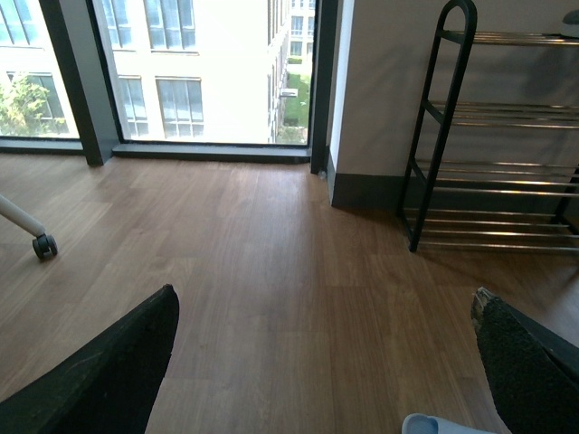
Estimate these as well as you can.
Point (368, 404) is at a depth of 23.0 in.
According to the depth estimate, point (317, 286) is 32.1 in from the camera.
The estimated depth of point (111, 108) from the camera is 57.4 in.
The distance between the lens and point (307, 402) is 23.1 in.
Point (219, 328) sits 27.9 in from the camera.
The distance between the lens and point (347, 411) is 22.6 in.
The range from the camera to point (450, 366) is 25.3 in.
